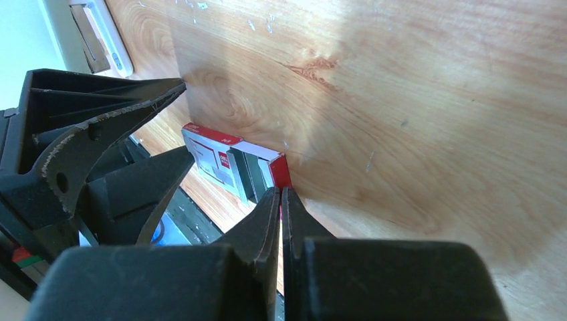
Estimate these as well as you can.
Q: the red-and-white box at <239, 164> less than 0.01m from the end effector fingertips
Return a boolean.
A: False
